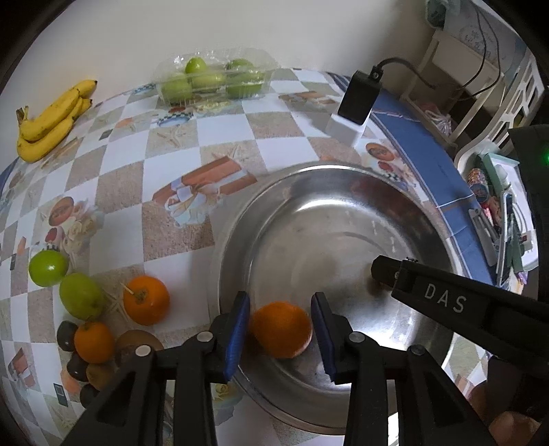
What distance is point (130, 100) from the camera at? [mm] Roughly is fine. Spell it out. two hundred forty-seven millimetres
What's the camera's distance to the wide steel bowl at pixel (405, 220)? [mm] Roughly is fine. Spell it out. two hundred millimetres
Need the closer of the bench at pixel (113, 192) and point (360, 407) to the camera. point (360, 407)
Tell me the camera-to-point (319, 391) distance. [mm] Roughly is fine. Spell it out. one hundred thirty-four millimetres
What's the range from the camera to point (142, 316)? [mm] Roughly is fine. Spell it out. one hundred sixteen millimetres
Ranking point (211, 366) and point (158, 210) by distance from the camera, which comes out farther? point (158, 210)
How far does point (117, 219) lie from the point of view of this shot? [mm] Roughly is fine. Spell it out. one hundred sixty-four millimetres
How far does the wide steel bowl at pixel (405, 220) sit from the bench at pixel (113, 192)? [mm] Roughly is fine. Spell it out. three hundred twenty millimetres
